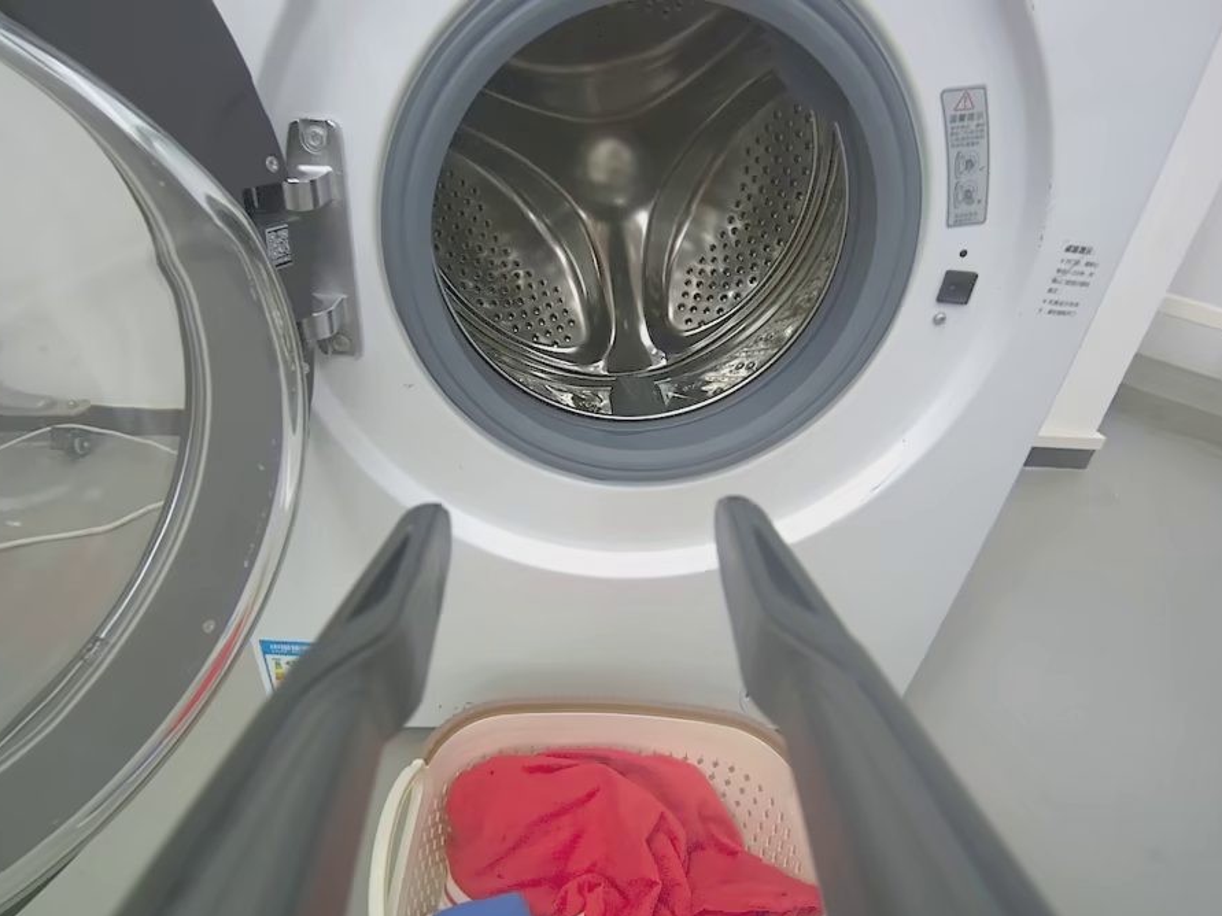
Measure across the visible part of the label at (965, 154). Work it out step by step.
Real size ≈ 7.9 cm
Edge pixels: (963, 88), (969, 224)
Size in the image = √((969 − 963)² + (224 − 88)²) = 136 px
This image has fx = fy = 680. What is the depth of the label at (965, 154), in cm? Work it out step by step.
Depth = focal length × real size / size in the image = 680 × 7.9 / 136 = 39.5 cm
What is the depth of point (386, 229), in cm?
40.9
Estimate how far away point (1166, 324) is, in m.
1.599
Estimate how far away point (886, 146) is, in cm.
39.5
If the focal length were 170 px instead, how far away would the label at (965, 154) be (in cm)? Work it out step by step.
Depth = focal length × real size / size in the image = 170 × 7.9 / 136 = 9.9 cm
